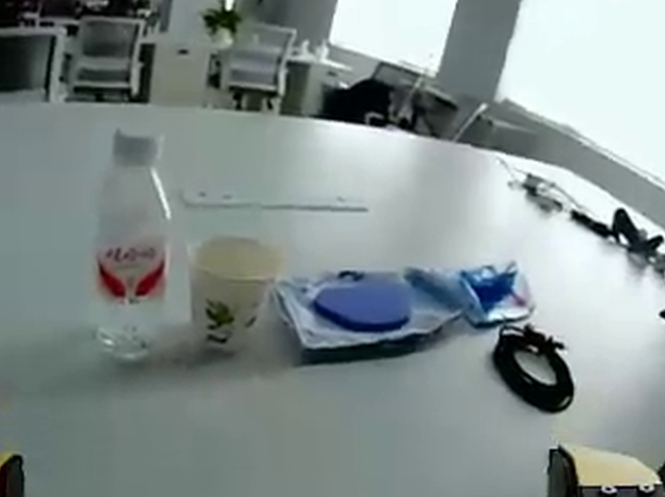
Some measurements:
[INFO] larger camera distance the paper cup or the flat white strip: the flat white strip
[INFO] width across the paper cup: 6.2 centimetres
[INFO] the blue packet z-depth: 51.5 centimetres
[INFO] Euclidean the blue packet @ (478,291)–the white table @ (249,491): 37.6 centimetres
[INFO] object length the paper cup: 9.2 centimetres
